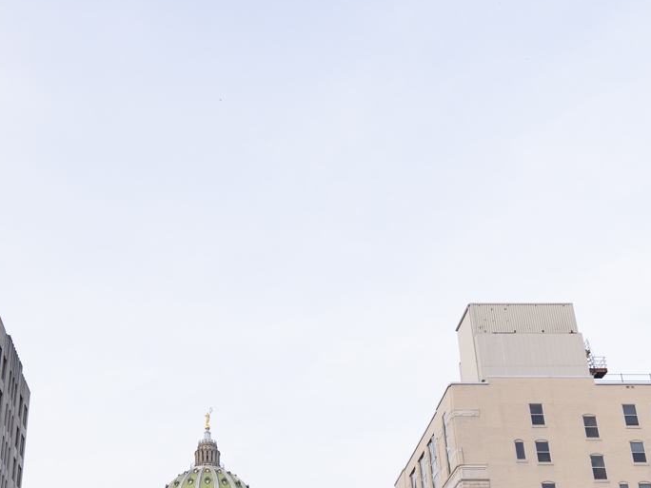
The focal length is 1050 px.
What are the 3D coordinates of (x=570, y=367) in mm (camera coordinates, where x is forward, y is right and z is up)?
(65900, 14833, -7602)

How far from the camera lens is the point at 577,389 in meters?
62.3

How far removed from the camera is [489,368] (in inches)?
2544

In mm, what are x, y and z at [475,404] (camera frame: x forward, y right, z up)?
(60588, 8402, -9157)

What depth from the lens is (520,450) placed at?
59.7m

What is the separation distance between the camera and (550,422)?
200 feet

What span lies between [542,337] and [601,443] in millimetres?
8155

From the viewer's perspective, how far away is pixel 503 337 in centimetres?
6584

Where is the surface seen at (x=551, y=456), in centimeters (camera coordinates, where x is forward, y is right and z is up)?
(6001, 1250, -1189)

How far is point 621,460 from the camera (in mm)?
60275

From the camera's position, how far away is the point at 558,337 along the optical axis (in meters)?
66.5

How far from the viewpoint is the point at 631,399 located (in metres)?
62.3

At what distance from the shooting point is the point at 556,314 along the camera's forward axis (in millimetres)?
67804
